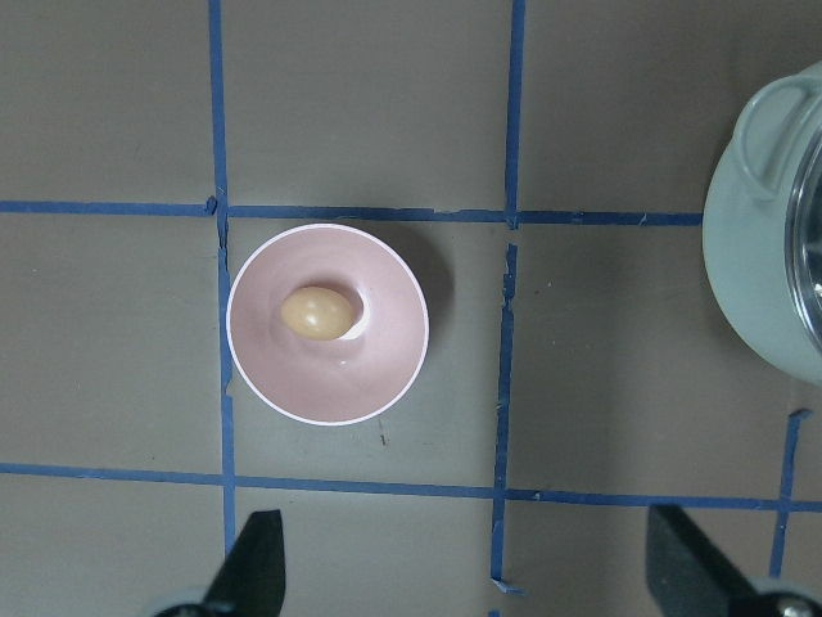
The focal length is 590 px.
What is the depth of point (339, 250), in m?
0.467
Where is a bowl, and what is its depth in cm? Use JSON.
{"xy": [343, 379], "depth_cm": 49.4}
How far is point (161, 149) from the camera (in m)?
0.492
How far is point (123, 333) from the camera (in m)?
0.519
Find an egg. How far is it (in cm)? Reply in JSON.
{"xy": [317, 314], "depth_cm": 46.7}
